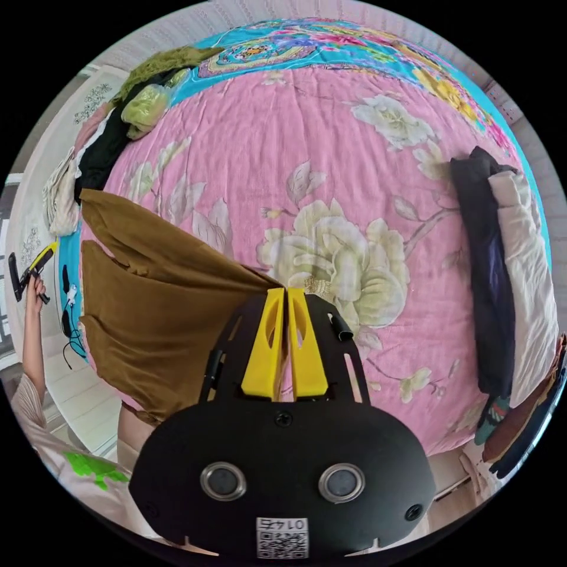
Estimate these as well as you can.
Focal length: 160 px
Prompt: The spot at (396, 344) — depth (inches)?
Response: 7.6 inches

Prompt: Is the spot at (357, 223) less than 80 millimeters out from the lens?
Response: no

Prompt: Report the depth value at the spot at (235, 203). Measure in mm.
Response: 214 millimeters

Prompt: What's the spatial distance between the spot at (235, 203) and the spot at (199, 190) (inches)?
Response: 3.0 inches

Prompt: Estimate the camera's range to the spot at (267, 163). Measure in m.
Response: 0.192 meters

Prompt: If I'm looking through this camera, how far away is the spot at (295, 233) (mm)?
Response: 207 millimeters

